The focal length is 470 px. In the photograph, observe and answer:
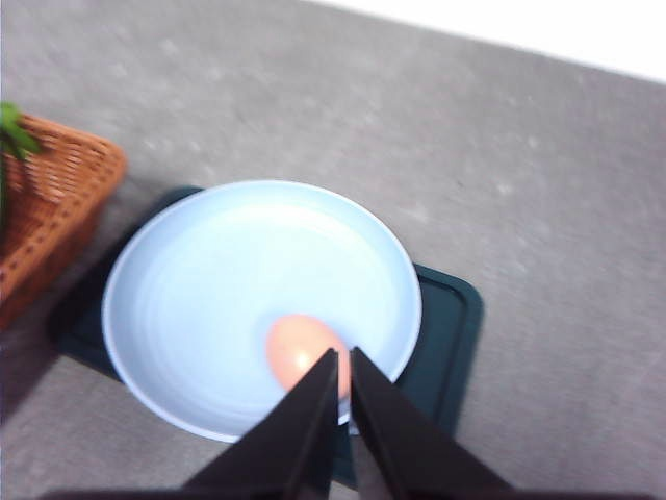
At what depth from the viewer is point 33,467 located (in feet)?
0.857

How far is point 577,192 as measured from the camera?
0.443m

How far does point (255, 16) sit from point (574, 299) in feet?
1.761

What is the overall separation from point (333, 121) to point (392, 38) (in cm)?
20.6

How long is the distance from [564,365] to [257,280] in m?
0.222

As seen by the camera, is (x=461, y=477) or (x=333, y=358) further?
(x=333, y=358)

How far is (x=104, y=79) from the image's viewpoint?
517 millimetres

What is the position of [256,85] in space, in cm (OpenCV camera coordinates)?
(-9.5, -18.2, 52.7)

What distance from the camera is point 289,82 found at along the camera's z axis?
0.537 metres

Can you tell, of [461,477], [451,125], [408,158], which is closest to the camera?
[461,477]

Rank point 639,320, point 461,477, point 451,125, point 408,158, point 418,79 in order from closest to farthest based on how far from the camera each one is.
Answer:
1. point 461,477
2. point 639,320
3. point 408,158
4. point 451,125
5. point 418,79

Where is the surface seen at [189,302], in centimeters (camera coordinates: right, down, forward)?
(-10.4, 3.7, 32.3)

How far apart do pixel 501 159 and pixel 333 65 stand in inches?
9.29

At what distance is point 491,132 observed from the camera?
0.497 m

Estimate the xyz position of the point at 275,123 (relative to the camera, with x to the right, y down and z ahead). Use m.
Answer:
(-0.069, -0.129, 0.485)

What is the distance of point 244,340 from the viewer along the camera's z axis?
0.311m

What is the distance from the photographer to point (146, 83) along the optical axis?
516mm

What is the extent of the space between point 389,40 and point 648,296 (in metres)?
0.433

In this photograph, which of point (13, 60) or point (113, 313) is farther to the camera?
point (13, 60)

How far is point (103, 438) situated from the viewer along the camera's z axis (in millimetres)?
274

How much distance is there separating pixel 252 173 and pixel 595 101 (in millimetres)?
407

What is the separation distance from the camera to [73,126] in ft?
1.513

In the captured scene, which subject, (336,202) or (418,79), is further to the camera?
(418,79)
